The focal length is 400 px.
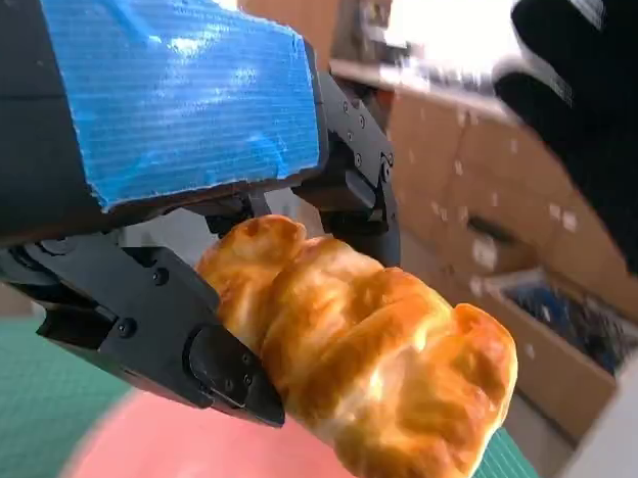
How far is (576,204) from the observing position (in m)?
1.624

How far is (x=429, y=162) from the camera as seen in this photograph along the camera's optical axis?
93.53 inches

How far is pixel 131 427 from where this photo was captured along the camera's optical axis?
236mm

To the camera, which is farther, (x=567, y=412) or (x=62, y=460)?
(x=567, y=412)

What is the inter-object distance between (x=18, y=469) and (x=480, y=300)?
63.29 inches

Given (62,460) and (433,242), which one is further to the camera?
(433,242)

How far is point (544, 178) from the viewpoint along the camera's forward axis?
1.746m

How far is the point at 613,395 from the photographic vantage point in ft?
3.829

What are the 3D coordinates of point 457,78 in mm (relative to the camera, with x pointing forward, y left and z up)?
(2437, -845, 982)

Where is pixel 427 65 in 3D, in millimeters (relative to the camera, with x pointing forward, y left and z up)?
(2677, -729, 1161)

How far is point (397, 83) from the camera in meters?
2.716

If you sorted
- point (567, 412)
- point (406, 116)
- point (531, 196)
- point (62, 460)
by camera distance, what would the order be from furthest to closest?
1. point (406, 116)
2. point (531, 196)
3. point (567, 412)
4. point (62, 460)

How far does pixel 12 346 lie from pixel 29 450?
13.3 cm

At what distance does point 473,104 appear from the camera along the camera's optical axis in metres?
2.112

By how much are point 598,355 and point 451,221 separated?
3.560ft

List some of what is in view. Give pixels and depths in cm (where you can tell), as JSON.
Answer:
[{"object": "pink bowl", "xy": [157, 453], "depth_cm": 25.5}, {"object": "croissant", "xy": [371, 363]}]

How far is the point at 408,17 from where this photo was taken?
2845mm

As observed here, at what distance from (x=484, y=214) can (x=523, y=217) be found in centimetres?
22.4
